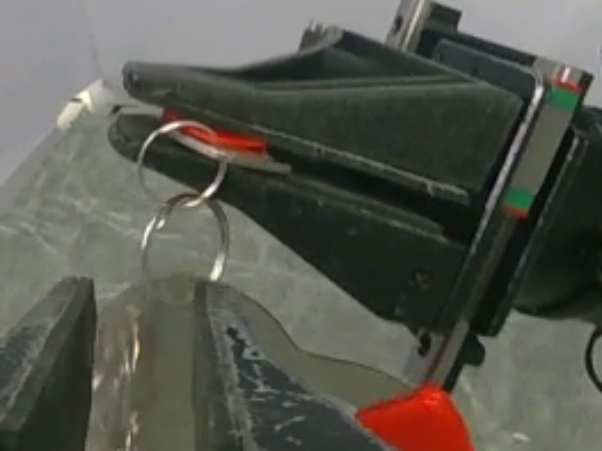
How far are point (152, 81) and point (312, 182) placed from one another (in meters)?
0.038

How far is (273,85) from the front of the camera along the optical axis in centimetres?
18.4

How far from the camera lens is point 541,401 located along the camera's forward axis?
1.816 feet

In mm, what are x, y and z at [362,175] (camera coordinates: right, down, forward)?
(12, -10, 185)

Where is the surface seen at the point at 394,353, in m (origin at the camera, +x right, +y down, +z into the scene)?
(0.058, 0.081, 0.588)

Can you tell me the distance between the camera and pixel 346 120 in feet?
0.582

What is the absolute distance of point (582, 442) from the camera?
53.1 cm

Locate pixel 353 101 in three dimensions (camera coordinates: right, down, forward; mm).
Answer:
(10, -24, 177)

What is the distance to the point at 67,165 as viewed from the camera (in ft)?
2.518

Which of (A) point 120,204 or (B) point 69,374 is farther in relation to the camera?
(A) point 120,204

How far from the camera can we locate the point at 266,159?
0.173 metres

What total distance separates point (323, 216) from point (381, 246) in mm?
15

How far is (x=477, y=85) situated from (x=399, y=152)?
0.071 ft

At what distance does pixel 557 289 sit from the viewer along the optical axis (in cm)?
24.1

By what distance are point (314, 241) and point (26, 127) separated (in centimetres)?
65.6

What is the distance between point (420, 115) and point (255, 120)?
0.034 meters

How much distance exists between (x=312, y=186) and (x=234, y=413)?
0.093 meters

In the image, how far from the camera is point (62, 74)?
2.699ft

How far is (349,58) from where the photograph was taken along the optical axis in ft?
0.780
